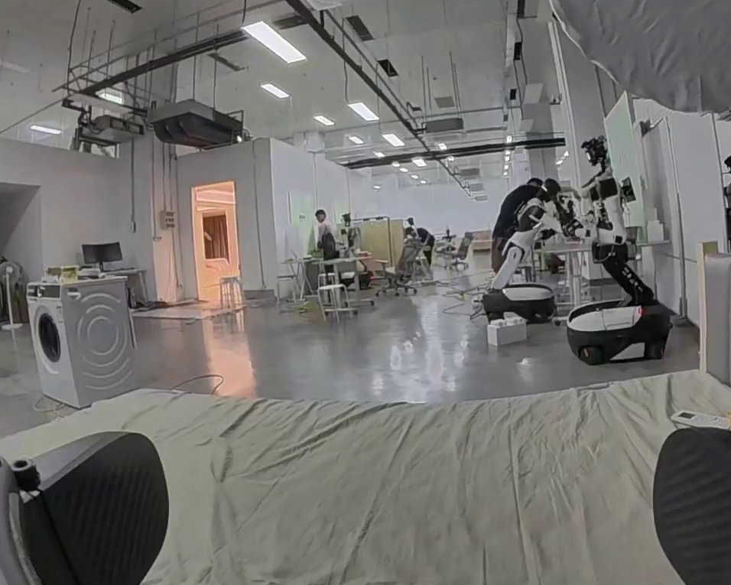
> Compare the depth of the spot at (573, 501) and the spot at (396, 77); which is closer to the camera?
spot at (573, 501)
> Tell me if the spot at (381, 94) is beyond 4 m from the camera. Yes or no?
Yes.
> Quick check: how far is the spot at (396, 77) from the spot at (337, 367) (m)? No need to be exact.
7.0
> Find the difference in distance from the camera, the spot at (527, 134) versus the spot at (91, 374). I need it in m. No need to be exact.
4.6
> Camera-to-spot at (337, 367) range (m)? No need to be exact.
3.6
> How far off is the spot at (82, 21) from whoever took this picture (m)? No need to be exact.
5.4
